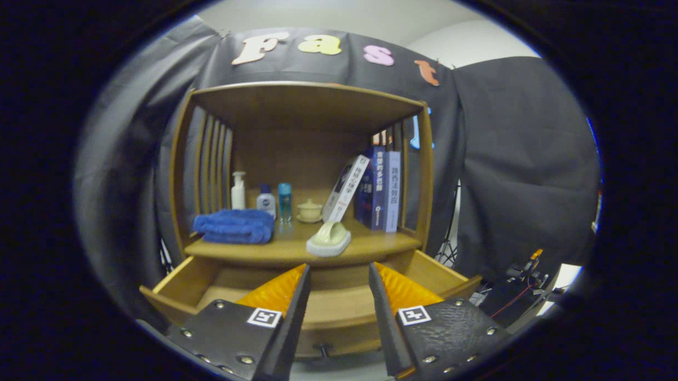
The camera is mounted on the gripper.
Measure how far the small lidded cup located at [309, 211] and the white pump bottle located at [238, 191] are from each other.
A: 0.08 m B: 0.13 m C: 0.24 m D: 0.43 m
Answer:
C
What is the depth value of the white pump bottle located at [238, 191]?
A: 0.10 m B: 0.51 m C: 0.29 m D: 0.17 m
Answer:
B
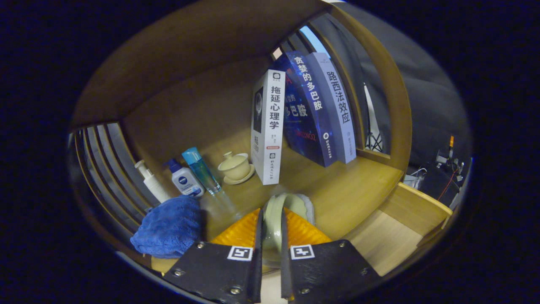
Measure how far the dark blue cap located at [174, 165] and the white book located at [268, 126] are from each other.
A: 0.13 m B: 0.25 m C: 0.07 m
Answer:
B
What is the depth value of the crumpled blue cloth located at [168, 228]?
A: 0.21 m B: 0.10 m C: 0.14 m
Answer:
C
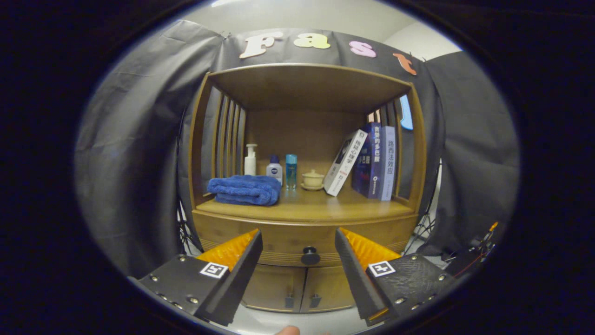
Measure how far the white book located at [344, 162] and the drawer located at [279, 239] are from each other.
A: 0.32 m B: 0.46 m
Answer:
A
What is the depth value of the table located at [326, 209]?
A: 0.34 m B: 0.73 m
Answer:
A
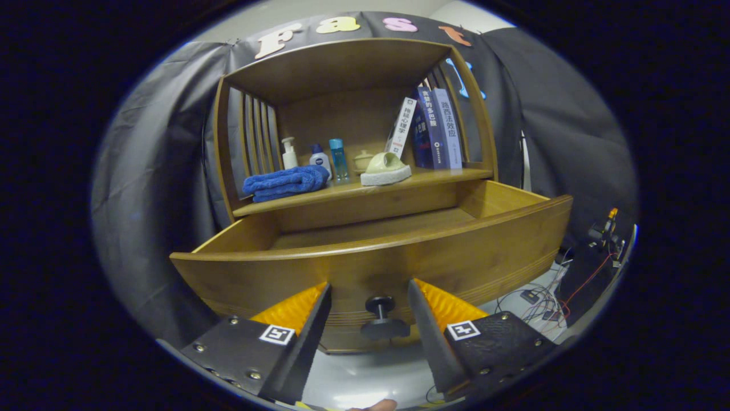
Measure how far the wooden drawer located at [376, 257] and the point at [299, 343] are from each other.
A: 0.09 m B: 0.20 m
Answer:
A
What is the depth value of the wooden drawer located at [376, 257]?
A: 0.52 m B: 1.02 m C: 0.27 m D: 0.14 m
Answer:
D
